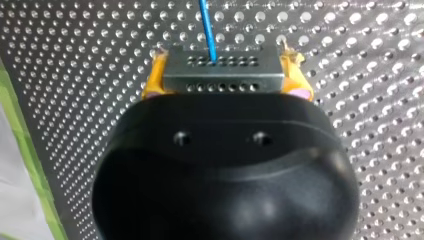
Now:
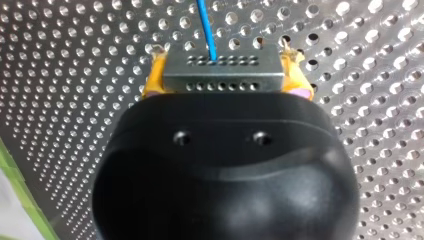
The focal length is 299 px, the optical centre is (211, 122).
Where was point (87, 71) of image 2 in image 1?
hidden
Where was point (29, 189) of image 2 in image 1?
[56, 208]
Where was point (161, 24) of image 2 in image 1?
hidden
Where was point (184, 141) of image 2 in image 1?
on the gripper
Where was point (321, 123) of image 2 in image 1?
on the gripper
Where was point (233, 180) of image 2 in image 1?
moved
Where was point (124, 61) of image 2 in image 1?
hidden
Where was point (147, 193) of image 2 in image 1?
on the gripper
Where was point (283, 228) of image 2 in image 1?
on the gripper
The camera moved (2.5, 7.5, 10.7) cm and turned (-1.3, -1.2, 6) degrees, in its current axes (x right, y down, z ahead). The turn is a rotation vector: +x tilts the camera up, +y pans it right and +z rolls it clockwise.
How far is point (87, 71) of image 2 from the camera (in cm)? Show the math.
Match in image 1: hidden, so can't triangulate
Estimated depth ~ 31.6 cm
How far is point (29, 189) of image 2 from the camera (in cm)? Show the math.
Match in image 1: (56, 208)
Lens distortion: small
Without the rotation = (56, 208) rotated by (1.3, 1.2, -6) degrees = (74, 215)
Disparity in x = 74 - 29 = 45 px
Pixels from centre = 74 - 211 = -137 px
Depth = (focal length * move right - pixels from centre * move ahead) / disparity = (299 * 2.5 - (-137) * 10.7) / 45 = (747.5 - (-1465.9)) / 45 = 2213.4 / 45 = 49.2 cm
